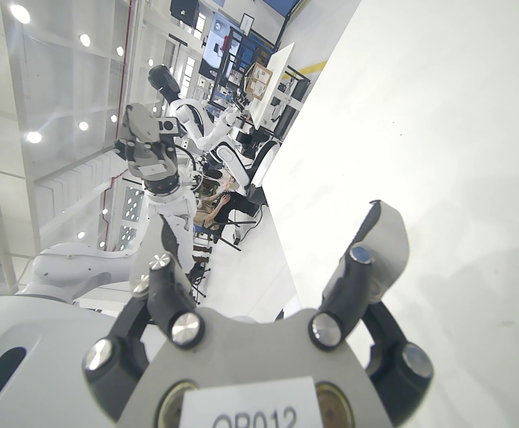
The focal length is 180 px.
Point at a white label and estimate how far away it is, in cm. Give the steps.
Position in the image: (148, 170)
Opposite edges: (140, 171), (165, 168)
Size in the image = sqrt((165 - 140)^2 + (171 - 168)^2) = 25 px
Physical size: about 4.1 cm
Depth = focal length * physical size / size in the image = 180 * 4.1 / 25 = 29.5 cm
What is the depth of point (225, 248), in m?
3.70
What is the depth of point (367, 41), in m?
0.36
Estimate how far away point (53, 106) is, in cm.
315.9
